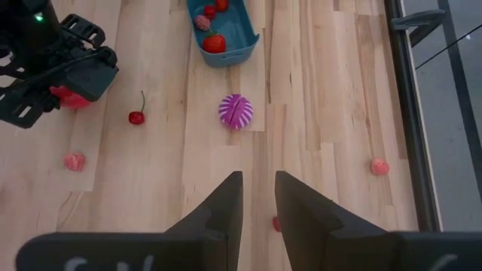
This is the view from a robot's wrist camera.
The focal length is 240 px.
**The cherry at 136,115 stays where it is. Does the purple-and-white ball at 235,111 need to be moved left or right to reach it?**
Left

**Does a 50 centimetres forward stroke of the gripper leave the fingertips short of the purple-and-white ball at 235,111? Yes or no?**
No

